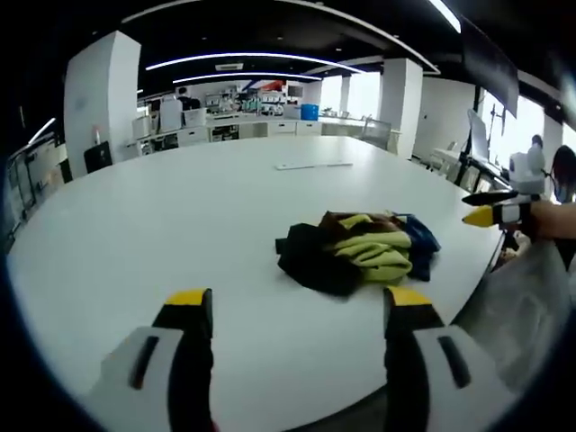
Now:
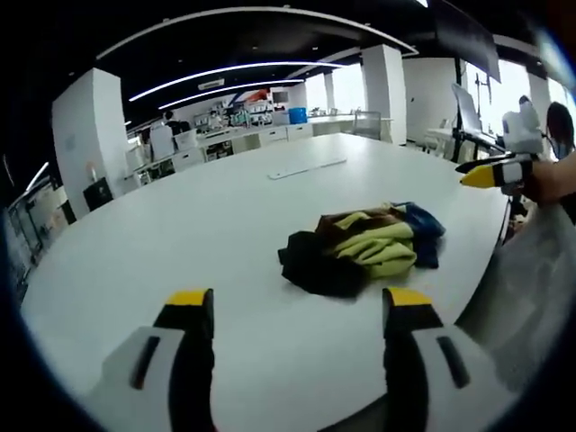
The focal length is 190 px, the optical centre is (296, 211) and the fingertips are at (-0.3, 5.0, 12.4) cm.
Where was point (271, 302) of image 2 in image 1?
[266, 292]
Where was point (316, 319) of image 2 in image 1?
[307, 314]
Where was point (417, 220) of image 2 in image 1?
[416, 232]
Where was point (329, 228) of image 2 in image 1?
[333, 224]
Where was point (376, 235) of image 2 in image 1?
[376, 239]
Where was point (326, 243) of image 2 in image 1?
[327, 239]
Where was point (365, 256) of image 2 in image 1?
[363, 258]
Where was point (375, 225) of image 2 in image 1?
[376, 230]
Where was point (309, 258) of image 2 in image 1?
[308, 251]
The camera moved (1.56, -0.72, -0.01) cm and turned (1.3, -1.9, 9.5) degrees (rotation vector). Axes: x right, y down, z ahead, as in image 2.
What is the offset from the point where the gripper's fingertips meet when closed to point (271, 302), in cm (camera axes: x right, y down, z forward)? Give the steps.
In image 1: (266, 292)
Lens distortion: too large to triangulate
Depth: about 22.2 cm
Right of the camera: about -3.2 cm
Down from the camera: about 11.7 cm
From the fingertips = (right, down, depth) - fingertips = (-3.2, 11.7, 22.2) - (-0.3, 5.0, 12.4) = (-2.9, 6.7, 9.8) cm
Between the fingers? no
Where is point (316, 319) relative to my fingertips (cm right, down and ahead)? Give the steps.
In image 1: (307, 314)
Lens distortion: large, but it has little effect on this depth
Corrected for the turn = (307, 314) rotated by (-1.3, 1.9, -9.5) degrees = (331, 316)
Disparity in x = 331 - 316 = 15 px
Pixels from centre = 331 - 296 = 35 px
Depth = (focal length * move right - pixels from centre * move ahead) / disparity = (190 * 1.56 - 35 * (-0.01)) / 15 = (296.4 - (-0.35)) / 15 = 296.75 / 15 = 19.8 cm
Right of the camera: about 2.4 cm
Down from the camera: about 12.9 cm
From the fingertips = (right, down, depth) - fingertips = (2.4, 12.9, 19.8) - (-0.3, 5.0, 12.4) = (2.7, 7.9, 7.4) cm
Between the fingers? no
